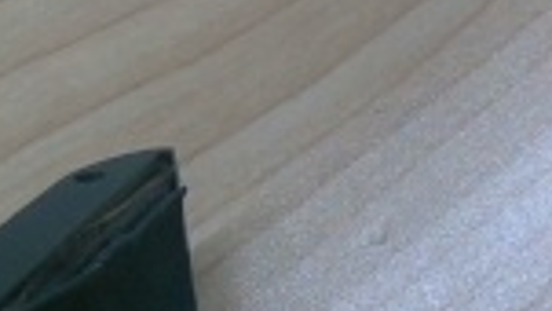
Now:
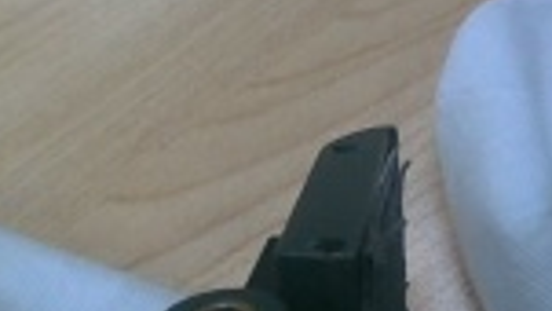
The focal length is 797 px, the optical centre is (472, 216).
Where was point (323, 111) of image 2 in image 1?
out of view
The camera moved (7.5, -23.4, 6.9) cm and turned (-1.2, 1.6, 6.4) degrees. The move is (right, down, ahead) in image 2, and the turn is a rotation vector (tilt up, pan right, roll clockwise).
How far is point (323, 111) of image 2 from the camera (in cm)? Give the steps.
Same point in image 1: out of view, so can't triangulate
Estimated depth ≈ 14.3 cm
